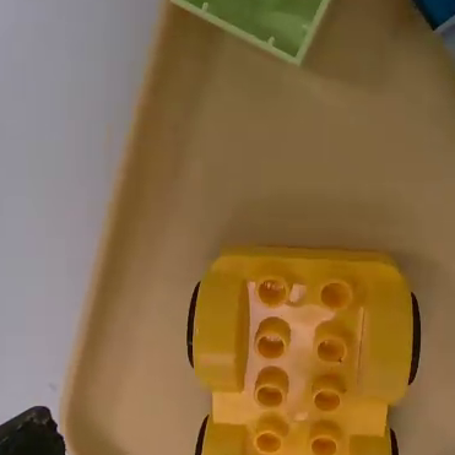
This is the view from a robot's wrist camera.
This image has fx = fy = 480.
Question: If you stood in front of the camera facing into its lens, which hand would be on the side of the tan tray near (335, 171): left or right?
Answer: left

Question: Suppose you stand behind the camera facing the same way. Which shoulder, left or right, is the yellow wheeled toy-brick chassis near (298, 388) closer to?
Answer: right

